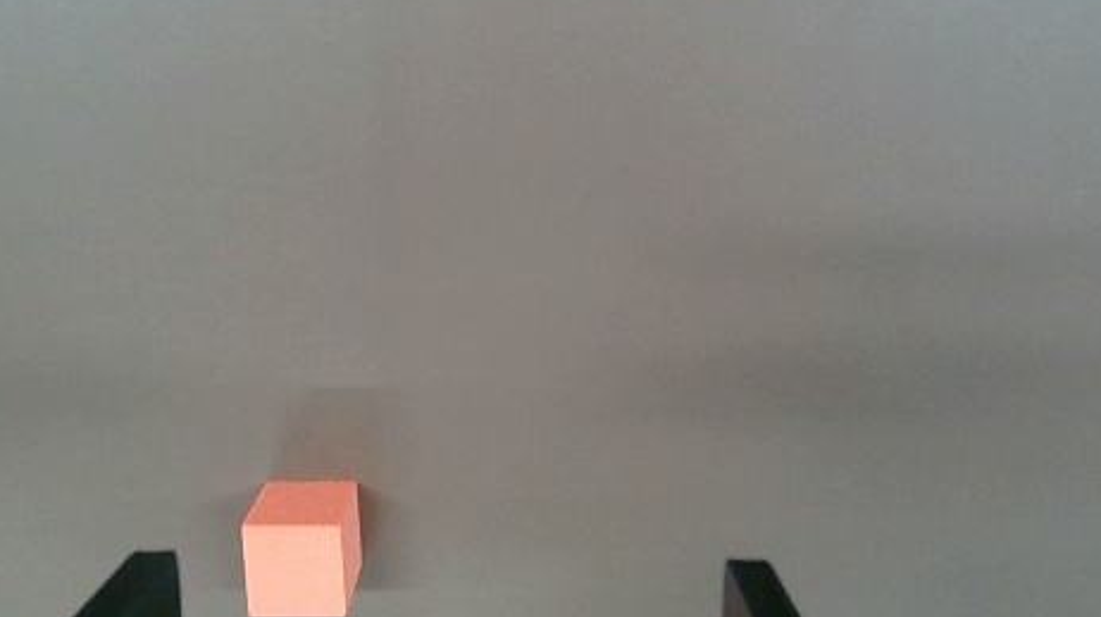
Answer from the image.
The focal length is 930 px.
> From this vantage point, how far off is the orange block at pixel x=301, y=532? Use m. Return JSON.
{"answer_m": 0.556}
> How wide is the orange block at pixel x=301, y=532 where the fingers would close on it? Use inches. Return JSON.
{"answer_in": 2.9}
